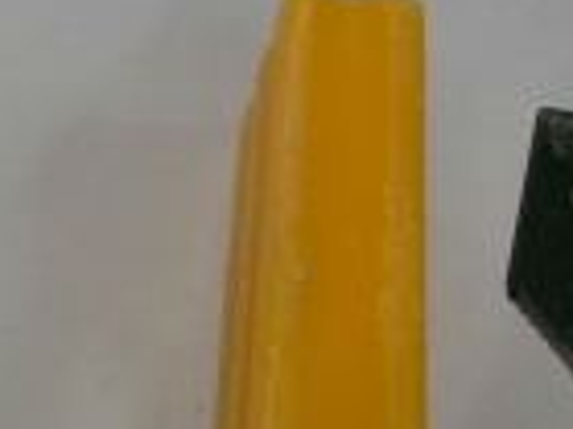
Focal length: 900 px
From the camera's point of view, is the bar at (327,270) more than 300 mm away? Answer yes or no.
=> No.
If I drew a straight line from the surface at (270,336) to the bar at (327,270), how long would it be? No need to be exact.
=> Around 16 mm.
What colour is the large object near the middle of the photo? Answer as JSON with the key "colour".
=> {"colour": "yellow-orange"}
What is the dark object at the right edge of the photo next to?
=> It is next to a long, glossy yellow-orange object.
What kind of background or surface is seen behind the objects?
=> A plain, pale grey surface
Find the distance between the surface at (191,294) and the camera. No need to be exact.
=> Around 226 mm.
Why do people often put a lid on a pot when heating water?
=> A lid keeps heat in, so the water boils sooner.
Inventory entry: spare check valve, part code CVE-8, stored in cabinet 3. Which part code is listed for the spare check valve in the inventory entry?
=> The part code listed for the spare check valve is CVE-8.
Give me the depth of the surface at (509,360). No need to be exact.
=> Around 233 mm.
